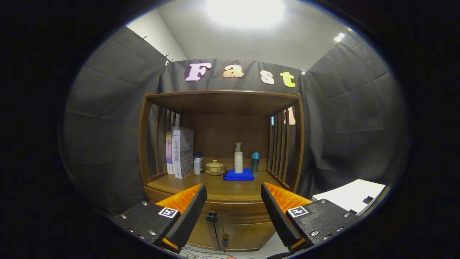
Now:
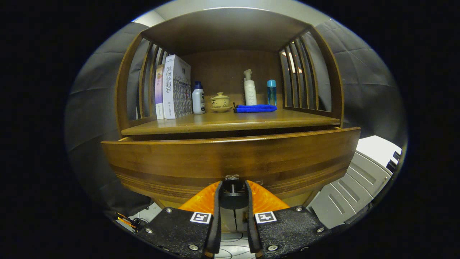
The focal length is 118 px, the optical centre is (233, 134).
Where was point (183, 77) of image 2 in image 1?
[187, 145]
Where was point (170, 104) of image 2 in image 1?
[178, 170]
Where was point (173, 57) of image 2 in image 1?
[179, 131]
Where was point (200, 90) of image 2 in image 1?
[200, 159]
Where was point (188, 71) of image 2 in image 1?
[191, 137]
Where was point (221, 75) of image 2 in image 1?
[218, 140]
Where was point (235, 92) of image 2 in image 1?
[228, 156]
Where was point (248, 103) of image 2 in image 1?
[235, 170]
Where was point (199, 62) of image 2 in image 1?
[201, 125]
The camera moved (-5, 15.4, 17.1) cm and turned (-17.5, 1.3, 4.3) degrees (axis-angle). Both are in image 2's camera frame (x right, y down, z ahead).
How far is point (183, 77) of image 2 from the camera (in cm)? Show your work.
Same point in image 1: (187, 145)
Lens distortion: too large to triangulate
Depth by eye ≈ 35.6 cm
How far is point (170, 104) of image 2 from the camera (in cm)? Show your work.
Same point in image 1: (178, 170)
Lens distortion: too large to triangulate
Depth by eye ≈ 30.8 cm
